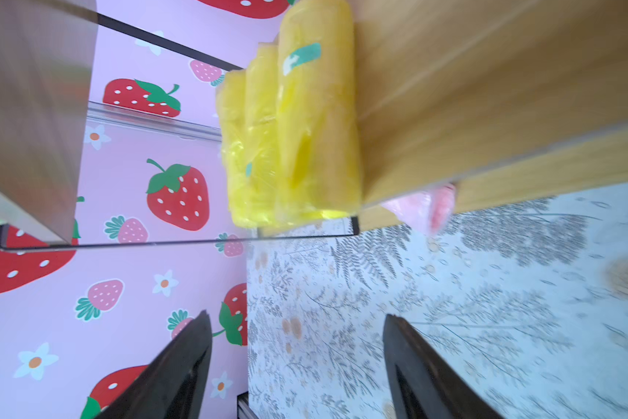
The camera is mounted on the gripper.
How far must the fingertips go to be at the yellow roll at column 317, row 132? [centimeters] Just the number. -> 9.6
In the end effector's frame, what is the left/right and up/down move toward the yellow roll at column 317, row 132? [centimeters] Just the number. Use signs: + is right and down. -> (1.2, -5.4)
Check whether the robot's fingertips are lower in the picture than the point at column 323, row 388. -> no
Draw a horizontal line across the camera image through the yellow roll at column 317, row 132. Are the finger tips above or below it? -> below
